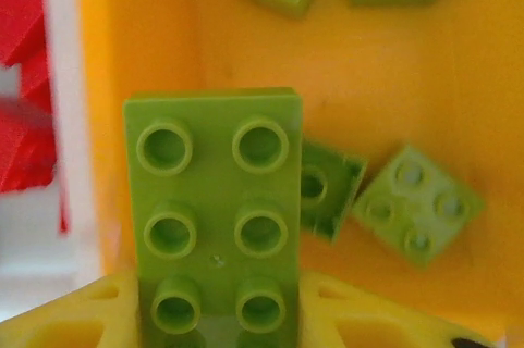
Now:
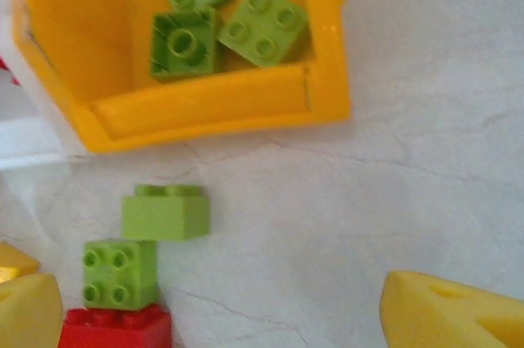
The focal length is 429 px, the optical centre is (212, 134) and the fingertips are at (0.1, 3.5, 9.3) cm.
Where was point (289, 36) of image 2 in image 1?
[452, 228]
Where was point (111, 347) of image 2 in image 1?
out of view
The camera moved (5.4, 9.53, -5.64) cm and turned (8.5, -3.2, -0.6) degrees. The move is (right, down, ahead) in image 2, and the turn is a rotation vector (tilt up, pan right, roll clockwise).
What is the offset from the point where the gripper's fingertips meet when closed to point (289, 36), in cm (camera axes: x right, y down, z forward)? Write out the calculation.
In image 1: (452, 228)
Lens distortion: small
Without the rotation = (452, 228) rotated by (-8.5, 3.2, 0.6) degrees = (495, 305)
Disparity in y = 305 - 36 = 269 px
Pixels from centre = 305 - 134 = 171 px
Depth = (focal length × move down - pixels from centre × move ahead) / disparity = (429 × 9.53 - 171 × (-5.64)) / 269 = (4088.37 - (-964.44)) / 269 = 5052.81 / 269 = 18.8 cm
Right of the camera = (x - centre x) × depth / focal length = (289 - 212) × 18.8 / 429 = 3.4 cm
Down from the camera = (y - centre y) × depth / focal length = (36 - 134) × 18.8 / 429 = -4.3 cm
From the fingertips = (right, down, depth) - fingertips = (3.4, -4.3, 18.8) - (0.1, 3.5, 9.3) = (3.3, -7.8, 9.5) cm
Is that point where the fingertips would close? no
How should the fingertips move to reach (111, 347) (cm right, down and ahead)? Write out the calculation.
In image 1: out of view, so can't triangulate
Depth by eye ≈ 18.7 cm
Right of the camera = (x - centre x) × depth / focal length = (111 - 212) × 18.7 / 429 = -4.4 cm
Down from the camera = (y - centre y) × depth / focal length = (347 - 134) × 18.7 / 429 = 9.3 cm
From the fingertips = (right, down, depth) - fingertips = (-4.4, 9.3, 18.7) - (0.1, 3.5, 9.3) = (-4.5, 5.8, 9.4) cm
Is that point where the fingertips would close? no
